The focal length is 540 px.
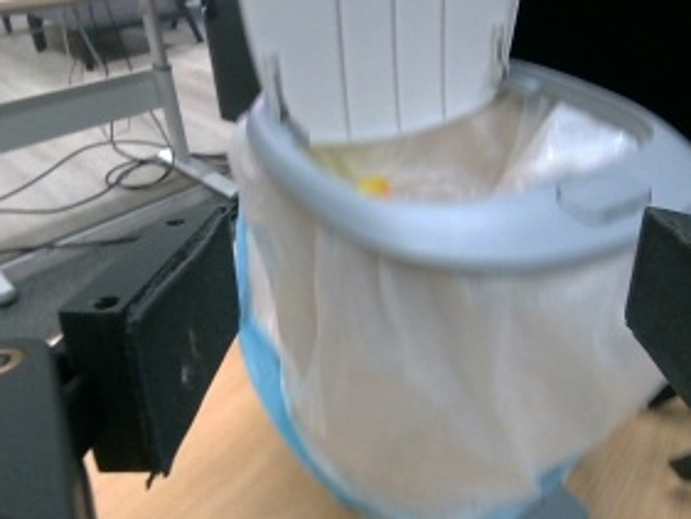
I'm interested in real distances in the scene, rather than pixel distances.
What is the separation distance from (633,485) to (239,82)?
2.244 m

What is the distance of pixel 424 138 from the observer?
13.14 inches

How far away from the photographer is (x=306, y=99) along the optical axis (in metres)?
0.293

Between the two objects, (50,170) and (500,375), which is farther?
(50,170)

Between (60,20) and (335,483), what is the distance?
340.6cm

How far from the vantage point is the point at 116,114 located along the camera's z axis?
76.45 inches

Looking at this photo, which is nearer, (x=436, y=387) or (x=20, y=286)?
(x=436, y=387)

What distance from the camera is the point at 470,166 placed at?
1.101ft

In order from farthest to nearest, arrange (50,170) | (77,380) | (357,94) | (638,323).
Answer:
(50,170)
(357,94)
(638,323)
(77,380)

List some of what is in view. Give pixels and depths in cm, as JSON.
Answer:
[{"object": "thin white liner bag", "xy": [421, 357], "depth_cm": 19.8}]

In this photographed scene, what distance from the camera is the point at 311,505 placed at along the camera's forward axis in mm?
362

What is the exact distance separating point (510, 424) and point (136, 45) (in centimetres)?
325.7

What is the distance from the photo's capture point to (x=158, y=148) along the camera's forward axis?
2.309 m

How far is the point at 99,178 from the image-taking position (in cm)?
211.6

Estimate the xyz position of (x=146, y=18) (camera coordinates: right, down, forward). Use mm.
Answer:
(-656, -802, 1823)

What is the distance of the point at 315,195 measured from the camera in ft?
0.682

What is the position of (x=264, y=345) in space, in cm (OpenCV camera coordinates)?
(-4.6, 5.0, 31.7)

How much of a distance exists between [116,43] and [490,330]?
10.524ft
